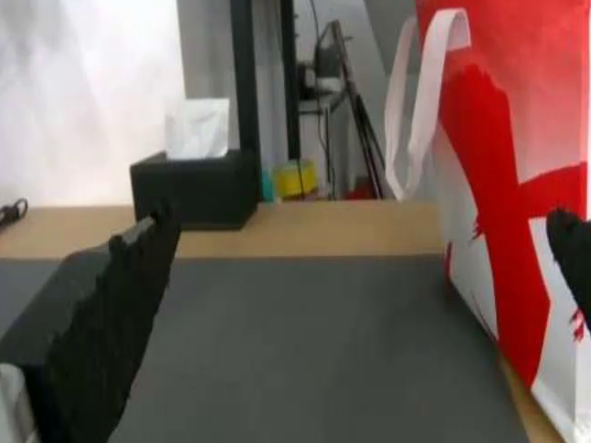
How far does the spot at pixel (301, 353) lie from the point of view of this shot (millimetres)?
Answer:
Around 453 mm.
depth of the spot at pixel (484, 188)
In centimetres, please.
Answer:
Around 34.8 cm.
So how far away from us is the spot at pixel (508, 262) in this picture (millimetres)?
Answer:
Around 337 mm.
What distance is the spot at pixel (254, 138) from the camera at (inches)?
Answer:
Around 41.4 in.
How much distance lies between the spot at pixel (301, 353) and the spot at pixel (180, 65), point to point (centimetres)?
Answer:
Around 64.1 cm.
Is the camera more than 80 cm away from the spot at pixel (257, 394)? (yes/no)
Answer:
No.
